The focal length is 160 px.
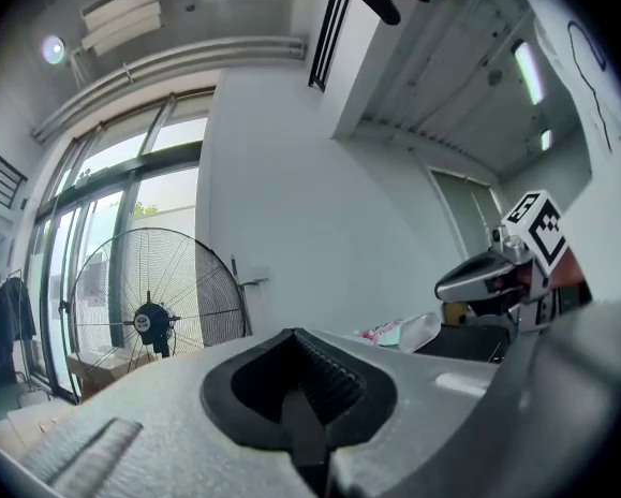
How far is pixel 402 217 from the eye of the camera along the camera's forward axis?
1312mm

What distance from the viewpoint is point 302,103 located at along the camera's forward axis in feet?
5.08

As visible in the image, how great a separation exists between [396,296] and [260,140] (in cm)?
166.3

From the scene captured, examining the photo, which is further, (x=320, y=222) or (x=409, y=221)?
(x=409, y=221)

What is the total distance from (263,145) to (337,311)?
4.594 feet

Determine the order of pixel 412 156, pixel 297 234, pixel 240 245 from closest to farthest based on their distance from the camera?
pixel 240 245, pixel 297 234, pixel 412 156

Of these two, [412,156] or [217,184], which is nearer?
[217,184]

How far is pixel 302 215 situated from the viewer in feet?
3.55

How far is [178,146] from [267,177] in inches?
53.93

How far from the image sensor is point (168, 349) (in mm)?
491

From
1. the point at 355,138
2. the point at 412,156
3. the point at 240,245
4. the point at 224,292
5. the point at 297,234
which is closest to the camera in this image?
the point at 224,292

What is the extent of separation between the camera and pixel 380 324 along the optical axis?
98.5cm

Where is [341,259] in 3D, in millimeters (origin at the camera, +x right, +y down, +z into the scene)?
(204, 66, 1053)

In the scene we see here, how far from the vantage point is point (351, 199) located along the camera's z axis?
122.4 centimetres

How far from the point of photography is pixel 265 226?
99.5 cm

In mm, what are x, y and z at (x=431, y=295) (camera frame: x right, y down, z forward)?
(1004, 380, 1159)

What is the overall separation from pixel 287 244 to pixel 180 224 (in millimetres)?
1077

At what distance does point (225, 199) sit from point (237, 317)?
2.505 feet

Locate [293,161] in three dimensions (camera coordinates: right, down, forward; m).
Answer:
(-0.130, -0.708, 1.209)

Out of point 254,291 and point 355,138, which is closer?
point 254,291

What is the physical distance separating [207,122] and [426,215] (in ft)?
7.65

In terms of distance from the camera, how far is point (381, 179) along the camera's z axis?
1391mm

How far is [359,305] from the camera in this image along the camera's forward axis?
0.99 metres
